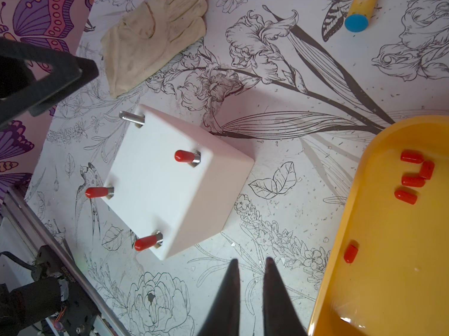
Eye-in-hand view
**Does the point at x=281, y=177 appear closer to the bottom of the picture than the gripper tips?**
no

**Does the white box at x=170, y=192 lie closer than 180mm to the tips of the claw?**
yes

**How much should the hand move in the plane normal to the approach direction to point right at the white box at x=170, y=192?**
74mm left, 22mm down

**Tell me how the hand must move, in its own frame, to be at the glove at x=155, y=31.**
173mm left, 115mm up, 354mm forward

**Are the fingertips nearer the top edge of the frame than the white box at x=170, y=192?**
no

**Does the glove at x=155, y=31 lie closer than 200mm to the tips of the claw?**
no

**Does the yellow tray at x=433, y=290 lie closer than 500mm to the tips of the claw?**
yes

